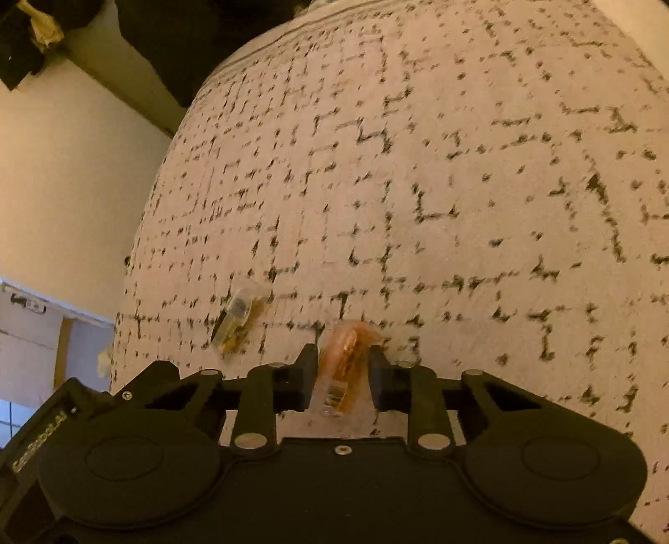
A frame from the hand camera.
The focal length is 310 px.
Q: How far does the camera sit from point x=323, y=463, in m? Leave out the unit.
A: 0.051
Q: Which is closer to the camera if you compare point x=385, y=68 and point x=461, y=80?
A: point x=461, y=80
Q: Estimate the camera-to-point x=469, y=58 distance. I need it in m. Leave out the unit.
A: 0.189
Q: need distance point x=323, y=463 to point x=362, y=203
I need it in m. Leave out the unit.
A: 0.169
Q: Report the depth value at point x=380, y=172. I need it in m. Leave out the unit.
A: 0.199
